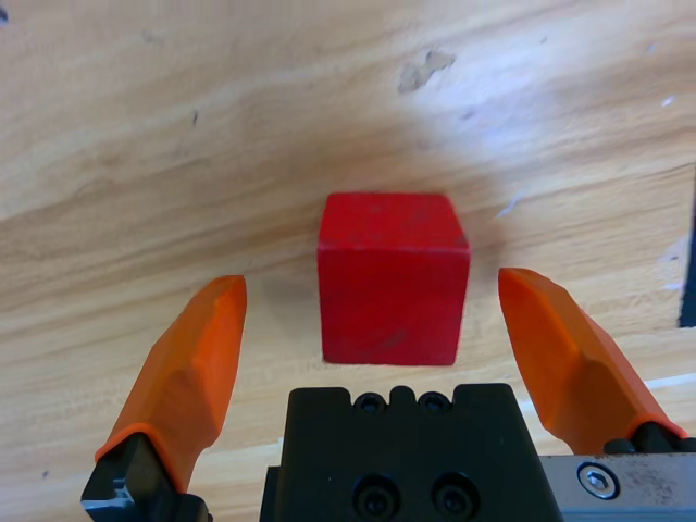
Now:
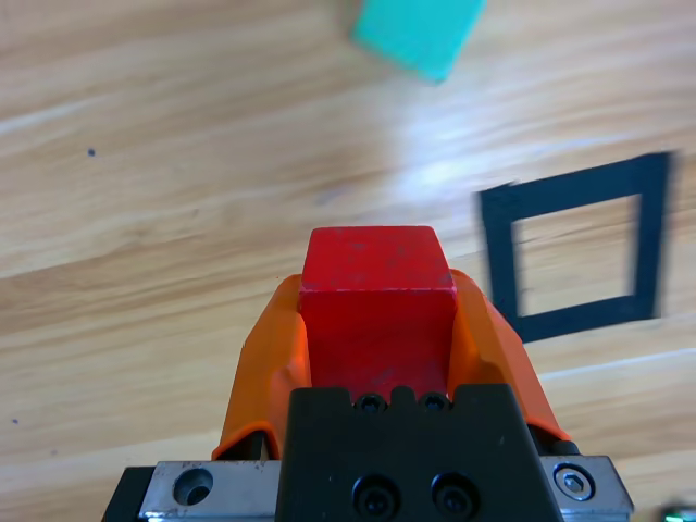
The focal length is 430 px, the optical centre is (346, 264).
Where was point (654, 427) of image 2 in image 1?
out of view
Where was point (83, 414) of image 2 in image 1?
[73, 429]
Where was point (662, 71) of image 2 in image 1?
out of view
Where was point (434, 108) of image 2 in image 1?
out of view
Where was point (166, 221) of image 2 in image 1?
[148, 138]
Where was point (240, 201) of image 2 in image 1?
[268, 93]
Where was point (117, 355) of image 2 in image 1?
[105, 351]
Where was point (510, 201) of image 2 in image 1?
out of view
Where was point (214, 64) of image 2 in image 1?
out of view
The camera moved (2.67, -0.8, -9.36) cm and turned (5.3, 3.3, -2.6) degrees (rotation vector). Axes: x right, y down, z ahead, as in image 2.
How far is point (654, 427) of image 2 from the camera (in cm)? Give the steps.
In image 1: out of view, so can't triangulate
Depth by eye ≈ 29.3 cm
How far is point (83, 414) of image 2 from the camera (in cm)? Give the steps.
In image 1: (73, 429)
Lens distortion: small
Corrected for the turn = (73, 429) rotated by (-5.3, -3.3, 2.6) degrees = (16, 470)
Disparity in x = 16 - 83 = -67 px
Pixels from centre = 16 - 346 = -330 px
Depth = (focal length × move right - pixels from centre × move ahead) / disparity = (430 × 2.67 - (-330) × (-9.36)) / (-67) = (1148.1 - 3088.8) / (-67) = -1940.7 / (-67) = 29.0 cm
